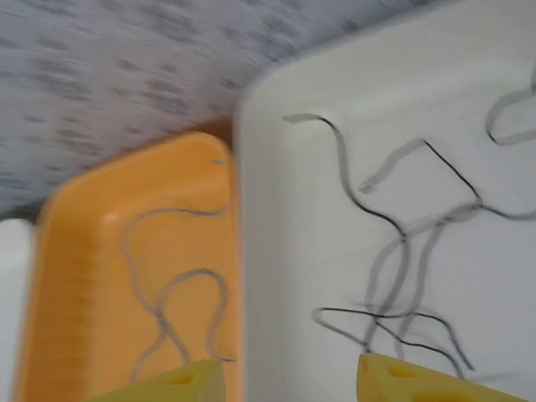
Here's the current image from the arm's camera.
Going by the photo, to move the orange tray located at (89, 331) to where the white tray located at (515, 287) is, would you go right or left? -> Right.
From the camera's viewpoint, does the orange tray located at (89, 331) sit closer or farther than the white tray located at (515, 287)? -> Farther.
